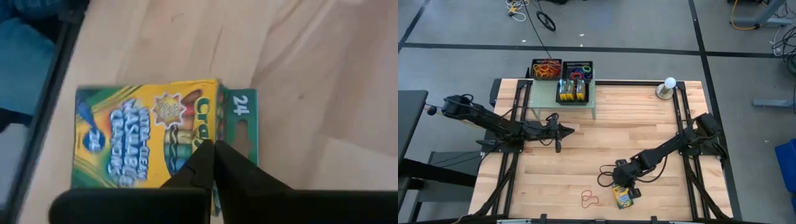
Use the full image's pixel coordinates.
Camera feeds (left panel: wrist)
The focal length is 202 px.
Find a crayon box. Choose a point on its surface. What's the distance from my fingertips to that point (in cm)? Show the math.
Where the fingertips would meet: pixel (216, 147), depth ≈ 10.9 cm
Crayon box: pixel (150, 133), depth ≈ 11.8 cm
Ahead = object depth - fingertip depth = 11.8 - 10.9 = 0.9 cm
Right of the fingertips ≈ -3.8 cm
Down from the fingertips ≈ -0.7 cm
Straight-line distance = √(ahead² + right² + down²) = √(0.9² + (-3.8)² + (-0.7)²) = 4.0 cm
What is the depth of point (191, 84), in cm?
11.5
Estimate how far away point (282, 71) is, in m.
0.12
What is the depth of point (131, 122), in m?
0.12
